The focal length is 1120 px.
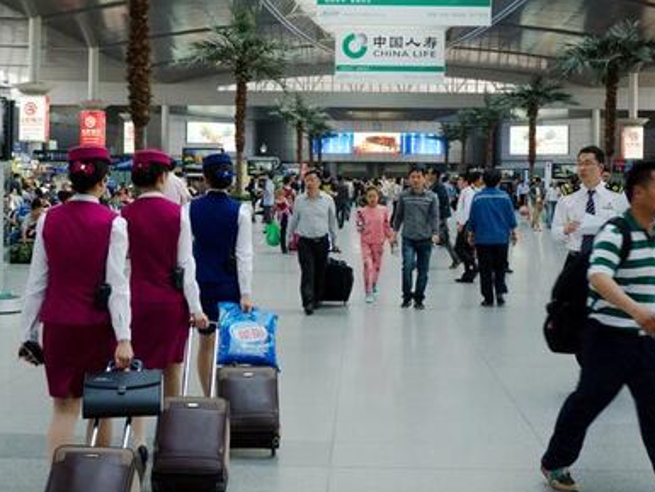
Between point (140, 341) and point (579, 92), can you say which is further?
point (579, 92)

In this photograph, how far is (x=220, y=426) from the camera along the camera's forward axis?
5.32 m

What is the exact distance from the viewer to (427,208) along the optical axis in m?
13.7

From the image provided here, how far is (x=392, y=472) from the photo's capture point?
5881 millimetres

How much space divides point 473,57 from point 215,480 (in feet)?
220

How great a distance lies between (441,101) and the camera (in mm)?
78743

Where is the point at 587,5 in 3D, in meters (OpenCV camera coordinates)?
(10.15, -9.37, 43.68)

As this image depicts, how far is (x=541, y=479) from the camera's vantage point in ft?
19.1

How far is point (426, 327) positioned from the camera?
12.0m

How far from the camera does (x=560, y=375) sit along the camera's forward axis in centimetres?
906

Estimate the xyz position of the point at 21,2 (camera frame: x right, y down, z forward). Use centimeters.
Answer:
(-1131, -898, 4054)

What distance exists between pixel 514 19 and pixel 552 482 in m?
47.1

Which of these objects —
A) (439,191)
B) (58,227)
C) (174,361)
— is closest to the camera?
(58,227)

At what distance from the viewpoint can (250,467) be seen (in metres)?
5.97

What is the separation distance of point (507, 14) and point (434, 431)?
42.8m

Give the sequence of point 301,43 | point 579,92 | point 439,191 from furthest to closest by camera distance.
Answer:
point 579,92 > point 301,43 > point 439,191

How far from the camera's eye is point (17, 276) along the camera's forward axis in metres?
17.7

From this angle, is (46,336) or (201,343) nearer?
(46,336)

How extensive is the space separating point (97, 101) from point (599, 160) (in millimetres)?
45507

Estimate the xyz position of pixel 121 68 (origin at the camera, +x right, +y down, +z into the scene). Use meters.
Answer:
(-12.63, -10.85, 67.76)

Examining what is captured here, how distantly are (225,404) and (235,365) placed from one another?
1.17 m

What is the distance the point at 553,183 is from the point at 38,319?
4933 centimetres

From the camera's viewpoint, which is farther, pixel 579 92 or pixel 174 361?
pixel 579 92
